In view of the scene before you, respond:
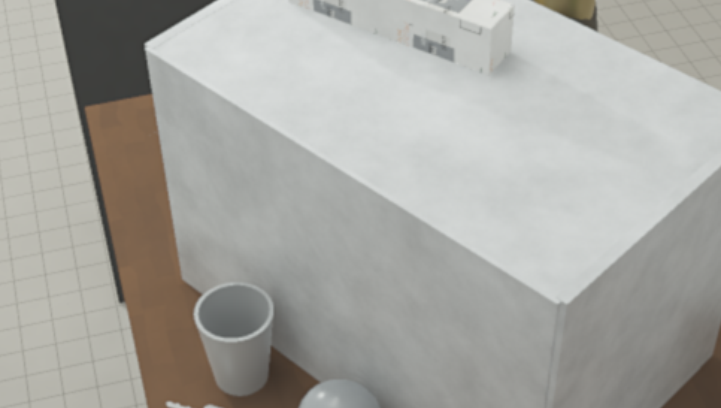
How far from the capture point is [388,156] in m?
0.952

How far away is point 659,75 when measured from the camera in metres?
1.014

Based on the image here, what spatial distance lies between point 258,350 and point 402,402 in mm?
128

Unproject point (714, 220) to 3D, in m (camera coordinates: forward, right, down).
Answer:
(0.986, 0.260, 0.012)

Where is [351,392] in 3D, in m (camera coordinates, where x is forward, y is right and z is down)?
(1.049, -0.007, 0.150)

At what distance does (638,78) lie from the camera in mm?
1011

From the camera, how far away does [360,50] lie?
3.425 ft

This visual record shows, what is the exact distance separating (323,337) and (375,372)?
0.194 ft

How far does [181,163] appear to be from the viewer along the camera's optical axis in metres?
1.112

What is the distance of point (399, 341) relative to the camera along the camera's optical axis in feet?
3.319

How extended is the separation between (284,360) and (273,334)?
0.085 ft

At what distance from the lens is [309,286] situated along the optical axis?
1.066m

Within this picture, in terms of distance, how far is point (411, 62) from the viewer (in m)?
1.032

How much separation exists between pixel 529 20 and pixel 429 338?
27.5 cm

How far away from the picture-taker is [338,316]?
1.059 metres

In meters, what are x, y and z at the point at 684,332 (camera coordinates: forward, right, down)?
(1.066, 0.258, 0.103)
